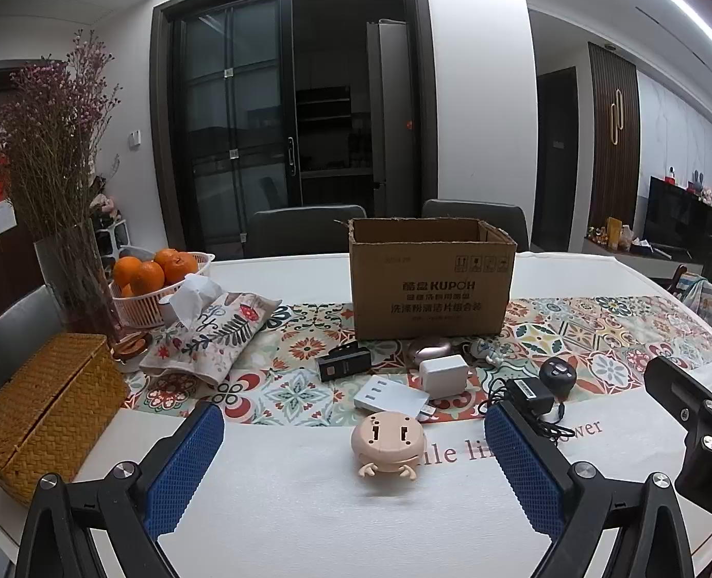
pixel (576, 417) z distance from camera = 28.9 cm
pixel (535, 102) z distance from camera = 131.1 cm
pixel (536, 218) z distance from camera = 339.6 cm
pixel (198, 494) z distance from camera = 23.0 cm
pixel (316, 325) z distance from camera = 51.4 cm
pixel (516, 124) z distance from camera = 137.7 cm
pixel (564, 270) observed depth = 70.5 cm
